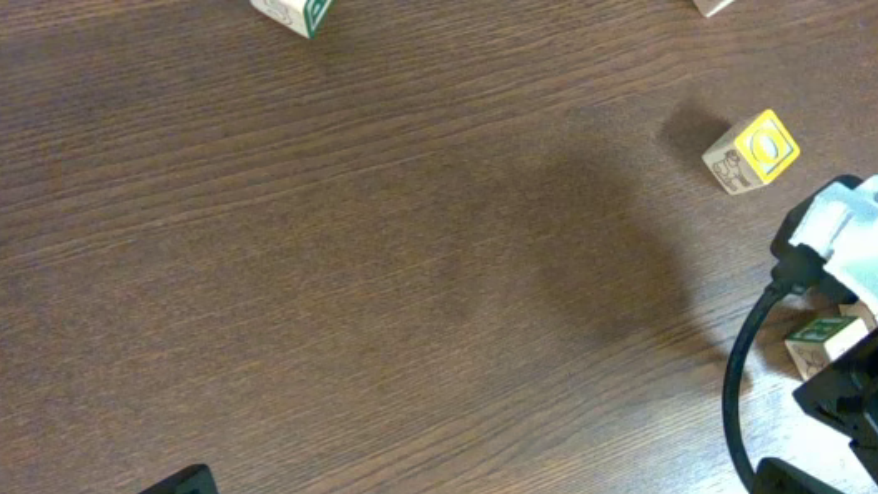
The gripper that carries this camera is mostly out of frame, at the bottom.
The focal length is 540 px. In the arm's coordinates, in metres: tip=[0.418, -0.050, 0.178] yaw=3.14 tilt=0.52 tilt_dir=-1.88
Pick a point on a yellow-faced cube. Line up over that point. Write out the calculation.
Yellow-faced cube: pixel (754, 153)
Going straight down, the gripper lands at: (425, 378)
Error right in the picture ≈ 0.171 m
Error up in the picture ≈ 0.120 m
Picture right, in the arm's axes = (cos(yaw), sin(yaw)) = (cos(3.14), sin(3.14)) = (-1.000, 0.002)
Picture up, in the arm's axes = (-sin(yaw), cos(yaw)) = (-0.002, -1.000)
Move = error right × picture right + error up × picture up = 0.171 × (-1.000, 0.002) + 0.120 × (-0.002, -1.000) = (-0.171, -0.120) m
Target = tip + move = (0.418, -0.050) + (-0.171, -0.120) = (0.247, -0.170) m
Length of the move = √((-0.171)² + (-0.120)²) = 0.209 m
Lined up to begin with (within 0.02 m)? 0.209 ≥ 0.02, so no
